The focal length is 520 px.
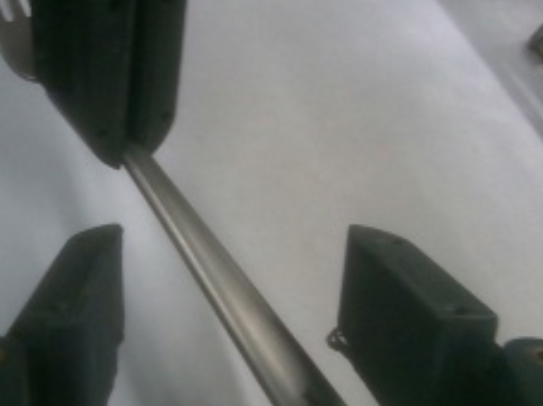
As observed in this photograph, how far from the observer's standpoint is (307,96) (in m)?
0.202

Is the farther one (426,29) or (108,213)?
(426,29)

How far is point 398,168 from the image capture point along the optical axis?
0.644ft

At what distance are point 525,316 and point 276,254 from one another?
0.083m

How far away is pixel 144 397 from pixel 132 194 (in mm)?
63

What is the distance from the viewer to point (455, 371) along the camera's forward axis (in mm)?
75

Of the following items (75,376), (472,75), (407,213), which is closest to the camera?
(75,376)

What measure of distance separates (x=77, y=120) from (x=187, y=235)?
0.113 ft

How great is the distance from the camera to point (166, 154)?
0.172 m

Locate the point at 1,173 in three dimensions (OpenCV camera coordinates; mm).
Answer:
(-84, -10, 152)

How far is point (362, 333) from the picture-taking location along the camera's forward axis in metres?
0.093

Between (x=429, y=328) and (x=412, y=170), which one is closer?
(x=429, y=328)

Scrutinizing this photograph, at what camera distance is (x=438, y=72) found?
22.8 centimetres

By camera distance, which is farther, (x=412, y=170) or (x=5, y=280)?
(x=412, y=170)

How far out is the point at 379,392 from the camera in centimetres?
8.8

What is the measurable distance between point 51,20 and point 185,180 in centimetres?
7.9

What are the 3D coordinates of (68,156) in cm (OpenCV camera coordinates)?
(-6.6, -1.5, 16.2)

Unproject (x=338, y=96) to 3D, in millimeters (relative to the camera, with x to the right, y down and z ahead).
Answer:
(24, -40, 206)

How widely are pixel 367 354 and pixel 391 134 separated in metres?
0.126

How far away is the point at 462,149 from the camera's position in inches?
8.26

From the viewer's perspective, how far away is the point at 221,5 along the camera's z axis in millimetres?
215

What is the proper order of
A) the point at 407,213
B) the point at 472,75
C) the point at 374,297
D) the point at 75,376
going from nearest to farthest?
the point at 75,376 → the point at 374,297 → the point at 407,213 → the point at 472,75

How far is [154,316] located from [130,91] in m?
0.066
